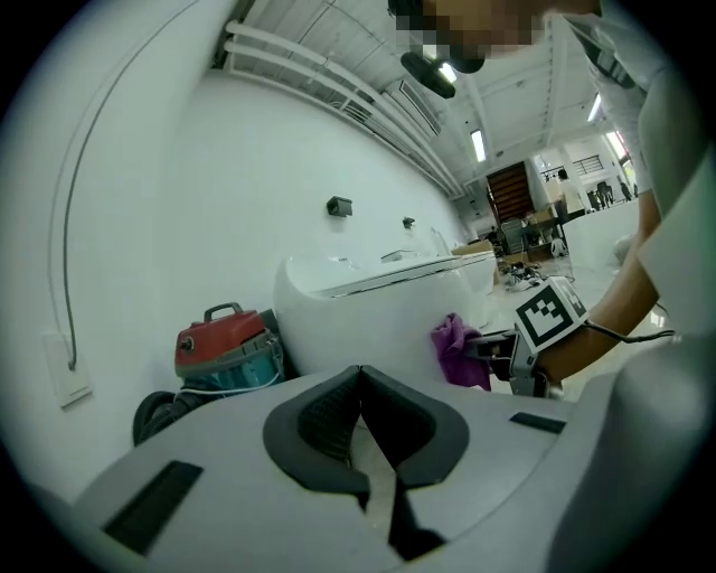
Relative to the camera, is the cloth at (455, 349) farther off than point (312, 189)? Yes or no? No.
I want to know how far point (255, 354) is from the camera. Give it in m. That's 0.378 meters.
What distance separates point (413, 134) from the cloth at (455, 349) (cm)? About 315.5 centimeters, straight-line.
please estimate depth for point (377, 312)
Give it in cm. I'd say 32.0 centimeters.
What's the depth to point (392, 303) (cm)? The depth is 30.9 centimeters.
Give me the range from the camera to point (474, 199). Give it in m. Roughly 4.894 meters from the viewpoint.
